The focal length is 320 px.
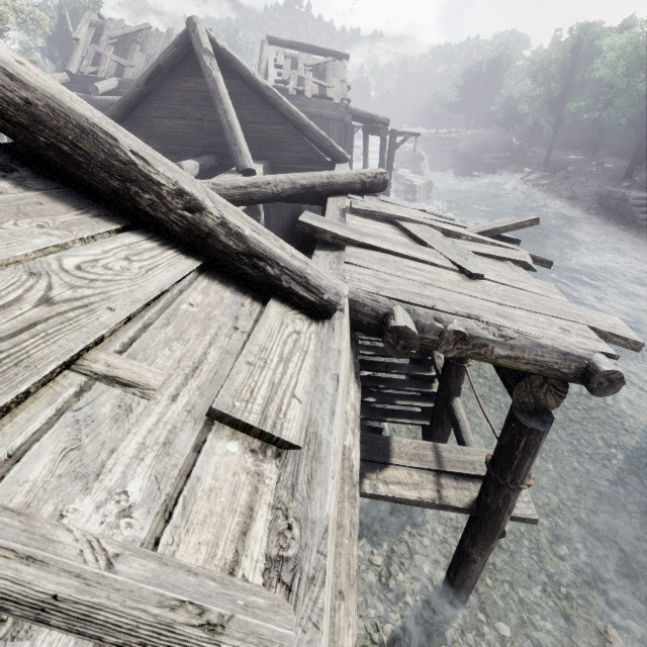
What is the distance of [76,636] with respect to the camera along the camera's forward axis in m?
0.76

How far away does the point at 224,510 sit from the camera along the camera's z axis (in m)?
1.14

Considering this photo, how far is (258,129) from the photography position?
9875 mm

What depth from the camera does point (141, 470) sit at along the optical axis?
42.1 inches

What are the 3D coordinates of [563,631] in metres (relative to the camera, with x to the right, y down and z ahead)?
(4.00, 5.13, 5.39)

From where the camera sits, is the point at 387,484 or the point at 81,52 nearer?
the point at 387,484

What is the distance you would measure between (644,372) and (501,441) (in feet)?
37.1

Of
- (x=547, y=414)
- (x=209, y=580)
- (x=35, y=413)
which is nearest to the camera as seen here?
(x=209, y=580)

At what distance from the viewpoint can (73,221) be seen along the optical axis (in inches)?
67.1

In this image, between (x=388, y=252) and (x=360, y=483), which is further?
(x=360, y=483)

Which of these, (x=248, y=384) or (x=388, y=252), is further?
(x=388, y=252)

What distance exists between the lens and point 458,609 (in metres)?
5.51

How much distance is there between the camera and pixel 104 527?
92 centimetres

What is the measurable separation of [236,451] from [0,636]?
721mm

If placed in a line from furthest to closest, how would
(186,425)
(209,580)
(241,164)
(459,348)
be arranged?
1. (241,164)
2. (459,348)
3. (186,425)
4. (209,580)

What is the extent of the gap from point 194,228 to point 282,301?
715 mm

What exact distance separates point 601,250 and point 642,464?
16.3 m

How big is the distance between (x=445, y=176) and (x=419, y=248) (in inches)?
1716

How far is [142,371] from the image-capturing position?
1292 millimetres

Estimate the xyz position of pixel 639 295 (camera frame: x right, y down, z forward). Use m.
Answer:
(14.60, -1.29, 14.95)

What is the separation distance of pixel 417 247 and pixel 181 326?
313cm

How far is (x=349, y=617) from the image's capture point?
1.35 meters

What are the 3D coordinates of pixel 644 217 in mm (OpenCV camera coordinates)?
(20433, -6725, 20594)
